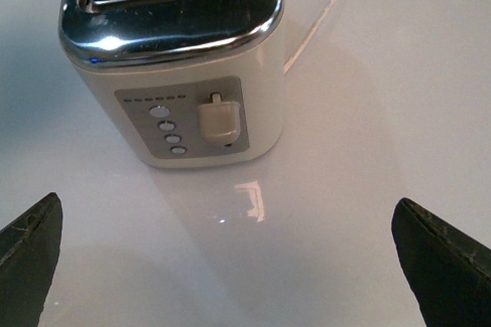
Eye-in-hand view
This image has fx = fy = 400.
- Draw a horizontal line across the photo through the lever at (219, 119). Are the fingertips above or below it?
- Below.
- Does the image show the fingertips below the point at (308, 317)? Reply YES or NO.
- NO.
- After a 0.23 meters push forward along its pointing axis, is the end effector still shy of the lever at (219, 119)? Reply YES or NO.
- NO.
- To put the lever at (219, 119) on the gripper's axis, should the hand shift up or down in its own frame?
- Down.
